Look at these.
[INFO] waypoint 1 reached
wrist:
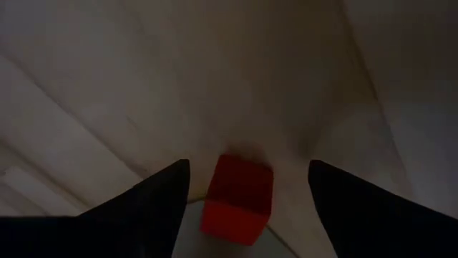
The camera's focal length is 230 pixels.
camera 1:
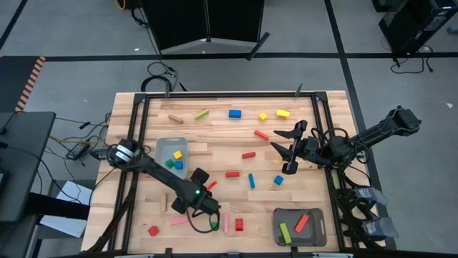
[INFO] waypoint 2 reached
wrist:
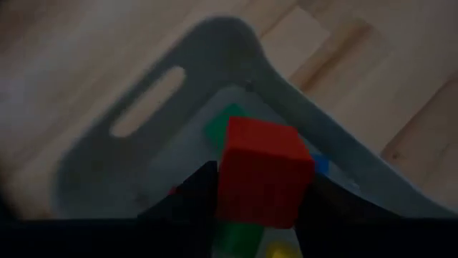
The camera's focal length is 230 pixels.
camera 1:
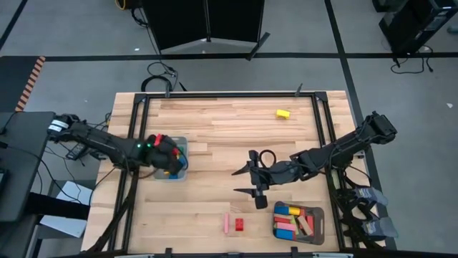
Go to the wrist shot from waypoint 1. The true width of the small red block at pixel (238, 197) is 0.030 meters.
